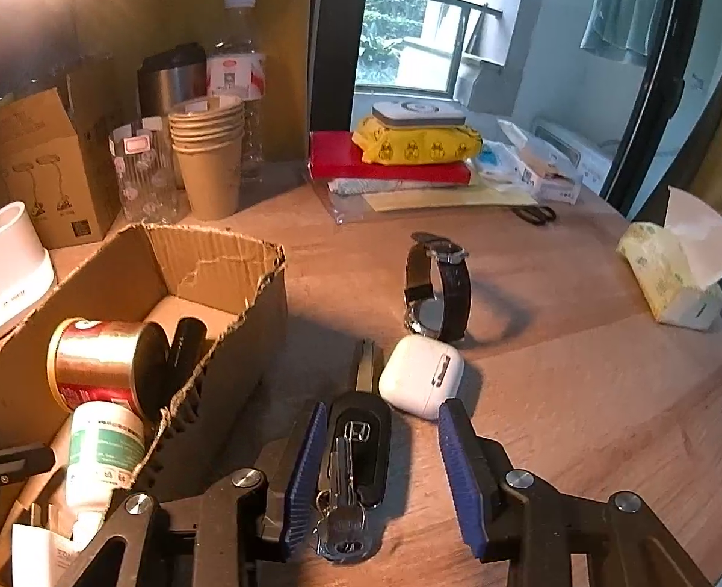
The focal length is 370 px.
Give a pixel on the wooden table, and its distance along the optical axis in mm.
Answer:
[597, 399], 219 mm

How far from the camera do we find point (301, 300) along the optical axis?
0.274m

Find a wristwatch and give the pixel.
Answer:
(438,289)

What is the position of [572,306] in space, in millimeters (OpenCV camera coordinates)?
(186, 10, 290)

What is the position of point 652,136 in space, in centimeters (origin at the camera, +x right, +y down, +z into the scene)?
(76.2, -43.0, 69.3)

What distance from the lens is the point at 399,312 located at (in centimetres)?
27.2

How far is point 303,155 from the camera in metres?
0.464

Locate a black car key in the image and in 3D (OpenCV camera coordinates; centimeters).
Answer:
(360,447), at (-0.1, 7.6, 17.4)

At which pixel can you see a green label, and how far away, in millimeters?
[104,447], 130 millimeters

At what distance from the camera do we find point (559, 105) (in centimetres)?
193.7

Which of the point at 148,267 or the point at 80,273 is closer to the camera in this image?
the point at 80,273

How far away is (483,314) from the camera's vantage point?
0.907 feet

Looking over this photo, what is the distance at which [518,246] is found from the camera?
13.78 inches

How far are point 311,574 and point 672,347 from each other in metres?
0.352

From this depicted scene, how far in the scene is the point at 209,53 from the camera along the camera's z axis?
299mm

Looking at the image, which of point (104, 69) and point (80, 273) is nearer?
point (80, 273)

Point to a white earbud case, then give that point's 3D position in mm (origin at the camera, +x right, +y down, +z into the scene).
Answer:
(419,374), at (33, 46, 207)

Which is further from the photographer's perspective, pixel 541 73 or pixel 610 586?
pixel 541 73

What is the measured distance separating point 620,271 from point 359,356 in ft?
1.020

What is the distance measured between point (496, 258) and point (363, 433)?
0.735 feet

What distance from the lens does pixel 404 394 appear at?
201 millimetres

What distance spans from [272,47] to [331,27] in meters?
0.150

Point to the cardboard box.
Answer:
(243,289)
